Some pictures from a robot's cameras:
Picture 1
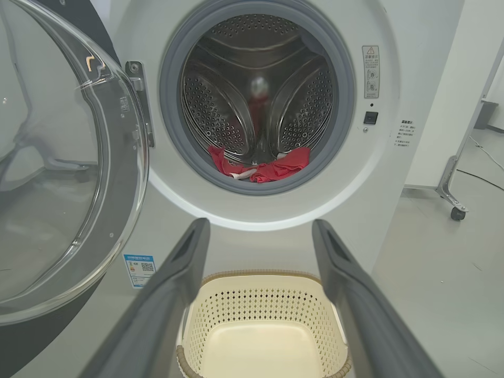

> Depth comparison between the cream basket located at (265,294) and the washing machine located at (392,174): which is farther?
Of the cream basket located at (265,294) and the washing machine located at (392,174), the more distant from the viewpoint is the cream basket.
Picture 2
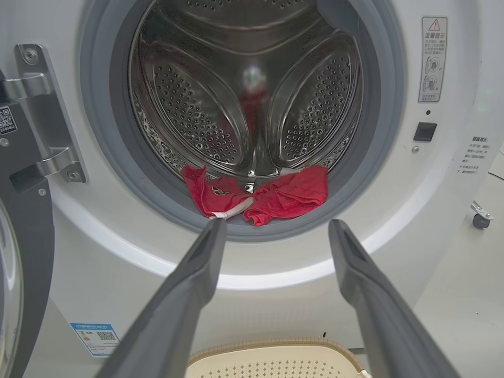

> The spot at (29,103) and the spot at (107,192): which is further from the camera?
Of the spot at (29,103) and the spot at (107,192), the one sitting further away is the spot at (107,192).
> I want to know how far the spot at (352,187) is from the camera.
The photo places the spot at (352,187) at a depth of 311 mm.
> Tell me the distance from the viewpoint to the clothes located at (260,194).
The clothes located at (260,194) sit 362 mm from the camera.
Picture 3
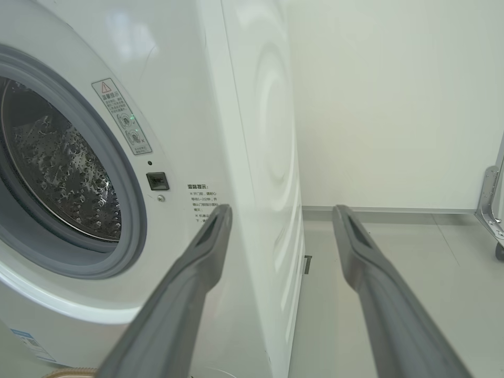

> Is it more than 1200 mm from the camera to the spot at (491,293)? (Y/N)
N
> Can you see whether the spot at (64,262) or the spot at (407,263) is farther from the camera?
Between the spot at (64,262) and the spot at (407,263), the greater distance from the camera belongs to the spot at (407,263).
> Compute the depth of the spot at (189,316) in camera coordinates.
The estimated depth of the spot at (189,316) from the camera is 66 mm.
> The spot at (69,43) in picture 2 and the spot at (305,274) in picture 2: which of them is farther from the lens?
Depth comparison of the spot at (69,43) in picture 2 and the spot at (305,274) in picture 2: the farther is the spot at (305,274) in picture 2.
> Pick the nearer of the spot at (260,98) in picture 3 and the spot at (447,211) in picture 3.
Comparing how far the spot at (260,98) in picture 3 and the spot at (447,211) in picture 3 are from the camera, the nearer is the spot at (260,98) in picture 3.
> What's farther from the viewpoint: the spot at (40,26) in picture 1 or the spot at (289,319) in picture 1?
For the spot at (40,26) in picture 1 versus the spot at (289,319) in picture 1, the deeper object is the spot at (289,319) in picture 1.
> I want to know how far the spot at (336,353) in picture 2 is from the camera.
The range from the camera to the spot at (336,353) in picture 2 is 381 mm.
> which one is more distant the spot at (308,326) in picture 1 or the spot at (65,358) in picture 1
As for the spot at (308,326) in picture 1 and the spot at (65,358) in picture 1, the farther away is the spot at (308,326) in picture 1.
